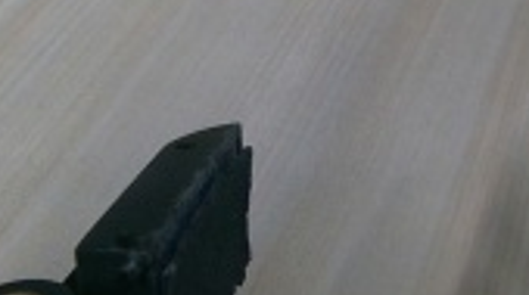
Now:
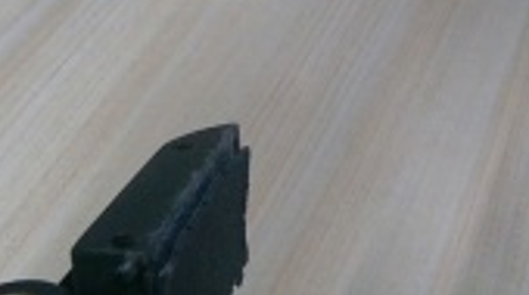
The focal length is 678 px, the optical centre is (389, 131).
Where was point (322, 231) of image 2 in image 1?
[312, 213]
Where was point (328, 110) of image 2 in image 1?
[318, 91]
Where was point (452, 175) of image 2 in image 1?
[445, 156]
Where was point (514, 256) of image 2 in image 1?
[508, 237]
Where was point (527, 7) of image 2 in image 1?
out of view
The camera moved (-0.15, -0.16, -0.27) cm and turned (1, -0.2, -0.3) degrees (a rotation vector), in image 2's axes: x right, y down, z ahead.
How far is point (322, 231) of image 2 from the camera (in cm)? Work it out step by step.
Same point in image 1: (312, 213)
Lens distortion: small
Corrected for the turn = (312, 213) rotated by (-1, 0.2, 0.3) degrees = (314, 225)
Shift in x = 314 - 322 = -8 px, too small to triangulate
Depth by eye ≈ 14.8 cm
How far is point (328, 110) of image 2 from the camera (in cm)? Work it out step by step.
Same point in image 1: (318, 91)
Lens distortion: small
Corrected for the turn = (318, 91) rotated by (-1, 0.2, 0.3) degrees = (321, 103)
Shift in x = 321 - 328 = -7 px, too small to triangulate
Depth by eye ≈ 16.7 cm
